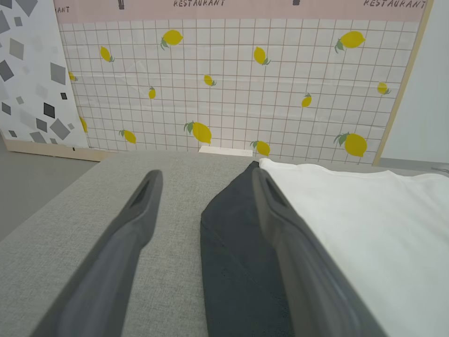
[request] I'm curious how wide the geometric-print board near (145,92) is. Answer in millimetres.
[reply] 466 millimetres
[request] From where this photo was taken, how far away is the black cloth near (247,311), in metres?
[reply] 0.181 metres
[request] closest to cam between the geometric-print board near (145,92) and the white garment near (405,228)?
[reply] the white garment
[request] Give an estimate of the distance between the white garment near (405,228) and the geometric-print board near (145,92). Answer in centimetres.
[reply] 89.6 centimetres
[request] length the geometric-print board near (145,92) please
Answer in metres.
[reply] 1.248 metres
